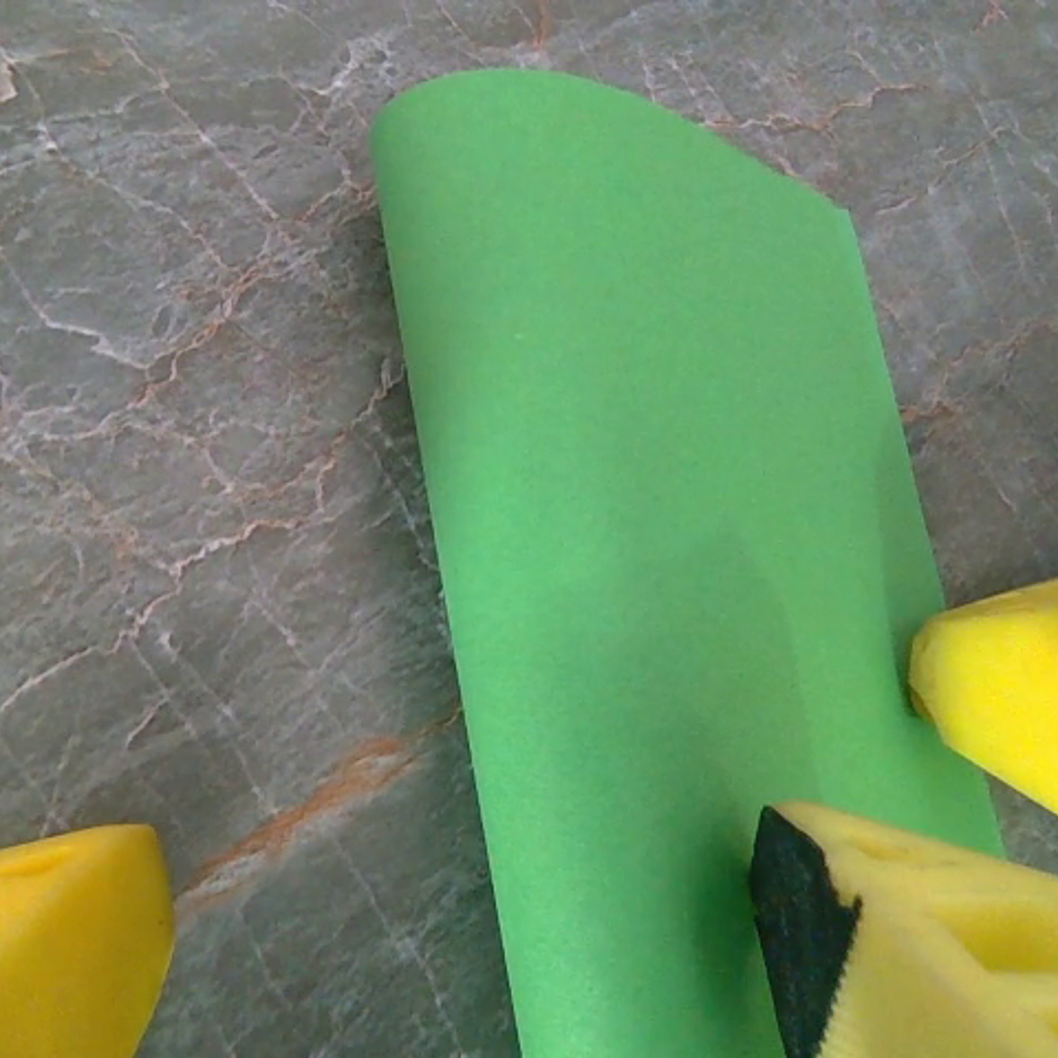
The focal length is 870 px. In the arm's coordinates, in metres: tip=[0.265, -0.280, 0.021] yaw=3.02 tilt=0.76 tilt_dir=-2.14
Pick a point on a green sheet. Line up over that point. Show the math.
Green sheet: at (688, 574)
Where the gripper would land: (415, 839)
Error right in the picture ≈ 0.030 m
Error up in the picture ≈ 0.032 m
Picture right, in the arm's axes = (cos(yaw), sin(yaw)) = (cos(3.02), sin(3.02)) = (-0.993, 0.121)
Picture up, in the arm's axes = (-sin(yaw), cos(yaw)) = (-0.121, -0.993)
Move = error right × picture right + error up × picture up = 0.030 × (-0.993, 0.121) + 0.032 × (-0.121, -0.993) = (-0.034, -0.028) m
Goal = tip + move = (0.265, -0.280) + (-0.034, -0.028) = (0.231, -0.308) m
Length of the move = √((-0.034)² + (-0.028)²) = 0.044 m
Lined up before the move (within 0.02 m)? 0.044 ≥ 0.02, so no
